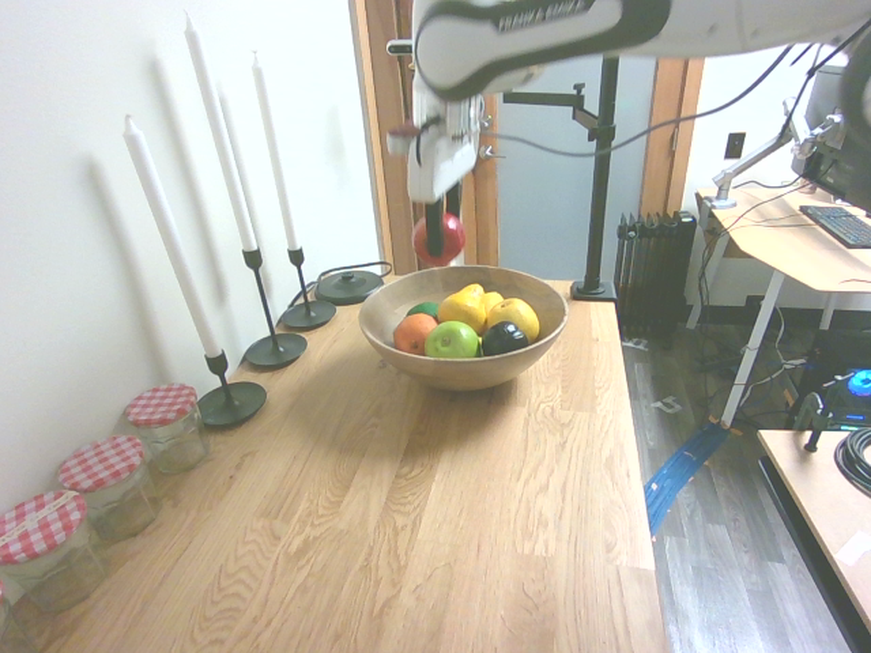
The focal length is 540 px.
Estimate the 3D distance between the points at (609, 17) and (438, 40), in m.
0.161
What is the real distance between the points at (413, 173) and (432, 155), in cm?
3.3
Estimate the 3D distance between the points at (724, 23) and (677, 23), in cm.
3.9
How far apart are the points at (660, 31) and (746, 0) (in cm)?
6.4
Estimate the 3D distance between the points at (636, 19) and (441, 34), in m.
0.179
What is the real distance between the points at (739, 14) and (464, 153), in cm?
38.4
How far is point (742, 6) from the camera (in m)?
0.430
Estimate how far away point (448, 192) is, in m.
0.796
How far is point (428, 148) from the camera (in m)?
0.642
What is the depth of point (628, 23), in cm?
44.9
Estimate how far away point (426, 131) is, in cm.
63.8
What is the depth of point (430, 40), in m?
0.530
